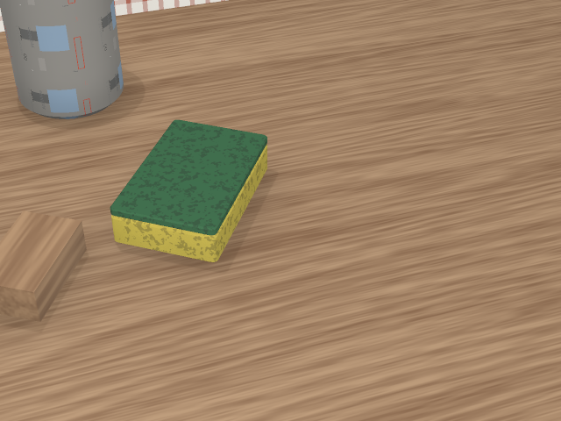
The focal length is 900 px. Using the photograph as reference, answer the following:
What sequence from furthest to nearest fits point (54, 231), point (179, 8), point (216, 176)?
point (179, 8)
point (216, 176)
point (54, 231)

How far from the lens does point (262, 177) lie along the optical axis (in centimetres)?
64.9

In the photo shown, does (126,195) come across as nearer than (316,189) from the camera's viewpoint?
Yes

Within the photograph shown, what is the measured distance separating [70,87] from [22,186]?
0.093 metres

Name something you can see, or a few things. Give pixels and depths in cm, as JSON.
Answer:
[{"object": "block", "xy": [38, 262], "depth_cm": 54.1}]

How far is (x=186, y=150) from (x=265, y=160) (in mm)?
59

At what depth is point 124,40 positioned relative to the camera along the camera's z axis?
0.814m

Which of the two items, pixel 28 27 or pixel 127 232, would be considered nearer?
pixel 127 232

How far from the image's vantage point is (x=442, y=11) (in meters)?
0.865

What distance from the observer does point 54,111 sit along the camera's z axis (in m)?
0.700

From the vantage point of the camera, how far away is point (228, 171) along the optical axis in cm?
60.7

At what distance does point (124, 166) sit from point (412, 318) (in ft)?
0.818

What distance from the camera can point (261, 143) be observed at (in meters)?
0.634

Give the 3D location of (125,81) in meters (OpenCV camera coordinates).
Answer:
(-0.131, -0.109, 0.758)

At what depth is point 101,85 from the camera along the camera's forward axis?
0.701 m

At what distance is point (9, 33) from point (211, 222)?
241 millimetres

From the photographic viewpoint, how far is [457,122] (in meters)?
0.712

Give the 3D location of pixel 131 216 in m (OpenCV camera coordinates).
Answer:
(-0.095, 0.004, 0.573)
